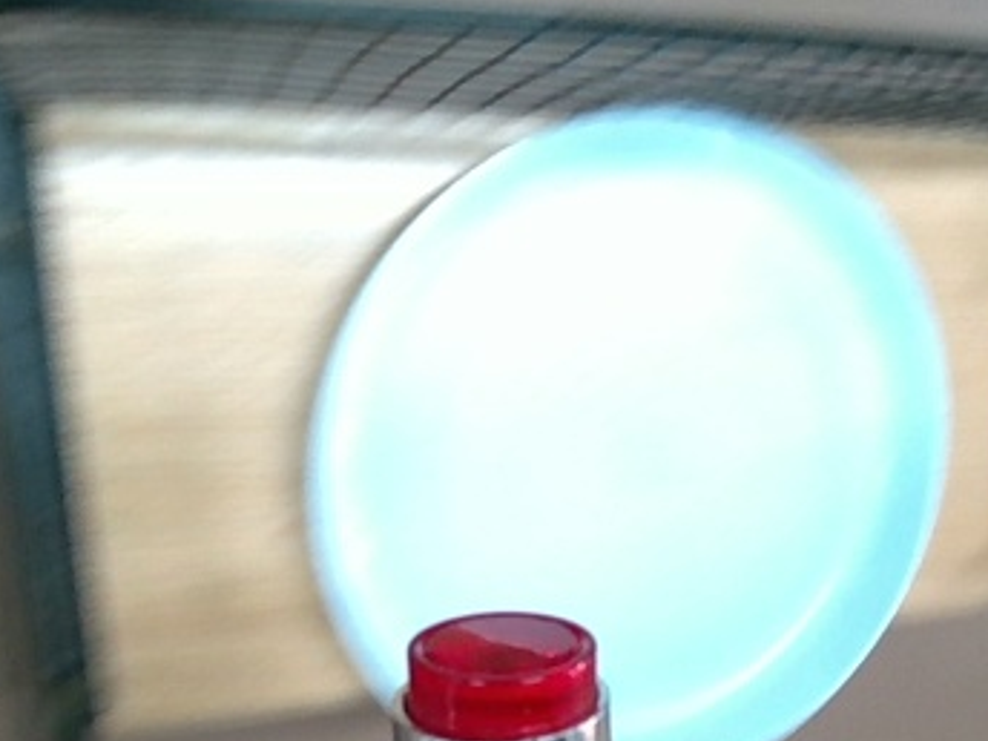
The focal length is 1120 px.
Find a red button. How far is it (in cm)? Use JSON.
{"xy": [498, 676], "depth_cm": 13.3}
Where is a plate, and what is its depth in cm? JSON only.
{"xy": [630, 394], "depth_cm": 32.9}
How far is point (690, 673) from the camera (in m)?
0.36
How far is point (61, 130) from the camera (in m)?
0.26
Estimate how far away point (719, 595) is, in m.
0.35
